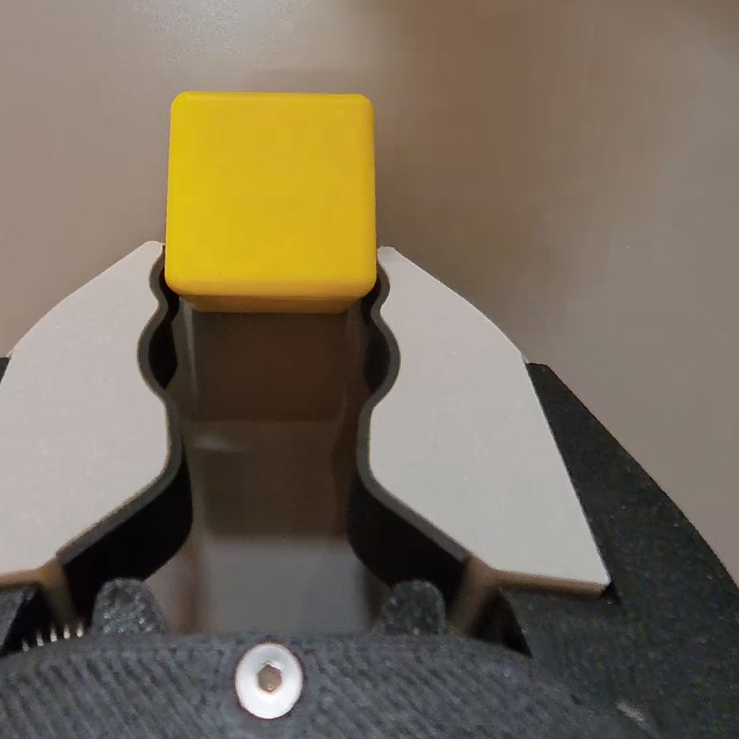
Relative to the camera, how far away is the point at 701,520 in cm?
16.3

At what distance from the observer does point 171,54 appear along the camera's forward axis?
14.6 centimetres

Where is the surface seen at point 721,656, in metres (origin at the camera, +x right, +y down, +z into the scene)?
(0.033, 0.027, 0.066)

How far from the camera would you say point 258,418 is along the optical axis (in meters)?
0.144

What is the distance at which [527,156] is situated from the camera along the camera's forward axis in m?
0.163

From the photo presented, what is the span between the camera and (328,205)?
108 millimetres

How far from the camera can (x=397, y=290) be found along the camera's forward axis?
0.367 ft

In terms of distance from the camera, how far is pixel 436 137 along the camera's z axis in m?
0.159

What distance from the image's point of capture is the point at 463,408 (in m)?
0.088

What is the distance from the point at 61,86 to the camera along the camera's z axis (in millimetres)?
139

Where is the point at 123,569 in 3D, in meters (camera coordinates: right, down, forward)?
(-0.031, 0.024, 0.069)

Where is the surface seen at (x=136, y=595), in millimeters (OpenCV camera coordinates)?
(-25, 23, 60)
